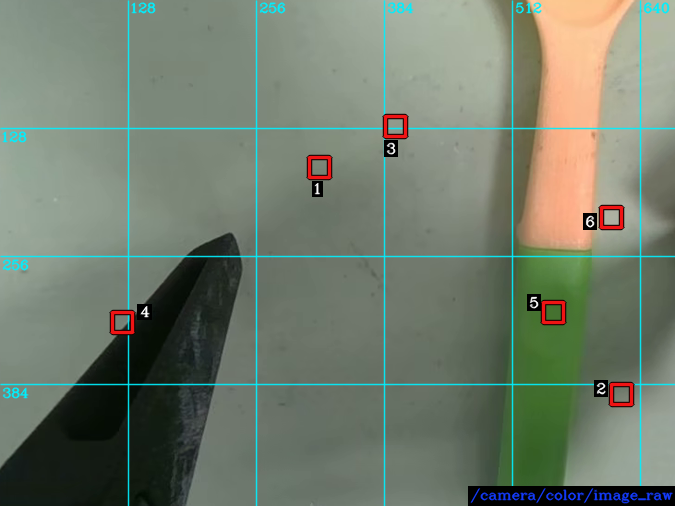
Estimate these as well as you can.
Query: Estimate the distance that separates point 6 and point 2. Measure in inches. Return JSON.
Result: {"result_in": 1.6}
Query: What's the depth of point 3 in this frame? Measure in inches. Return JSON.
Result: {"result_in": 4.9}
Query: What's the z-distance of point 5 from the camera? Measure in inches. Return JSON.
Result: {"result_in": 4.5}
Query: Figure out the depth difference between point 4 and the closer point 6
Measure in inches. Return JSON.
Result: {"result_in": 1.0}
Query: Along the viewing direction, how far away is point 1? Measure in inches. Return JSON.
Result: {"result_in": 5.1}
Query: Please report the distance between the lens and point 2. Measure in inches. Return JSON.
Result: {"result_in": 4.9}
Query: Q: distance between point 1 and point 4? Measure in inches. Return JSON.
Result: {"result_in": 2.3}
